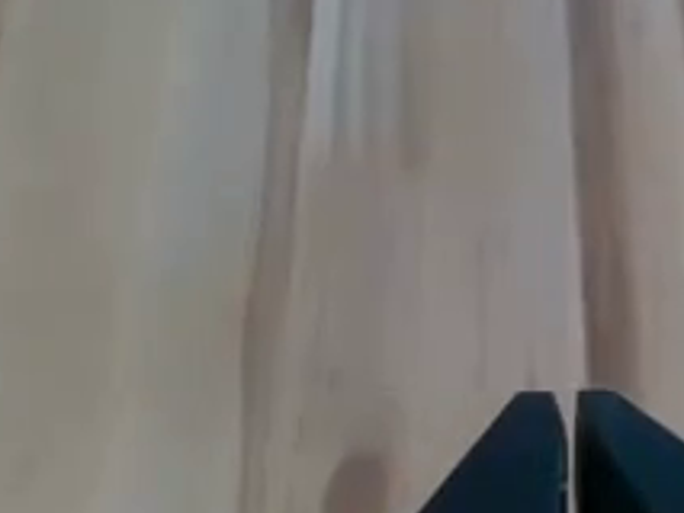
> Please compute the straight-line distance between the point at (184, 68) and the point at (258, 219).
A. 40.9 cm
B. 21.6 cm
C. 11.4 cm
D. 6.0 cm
D
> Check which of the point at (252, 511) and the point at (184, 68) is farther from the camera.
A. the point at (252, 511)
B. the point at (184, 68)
B
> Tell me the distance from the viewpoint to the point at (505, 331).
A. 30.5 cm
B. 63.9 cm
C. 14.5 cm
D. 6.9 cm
A
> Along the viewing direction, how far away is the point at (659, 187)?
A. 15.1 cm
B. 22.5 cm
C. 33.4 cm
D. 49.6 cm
C
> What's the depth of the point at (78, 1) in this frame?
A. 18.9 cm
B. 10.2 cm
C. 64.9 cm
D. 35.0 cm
D
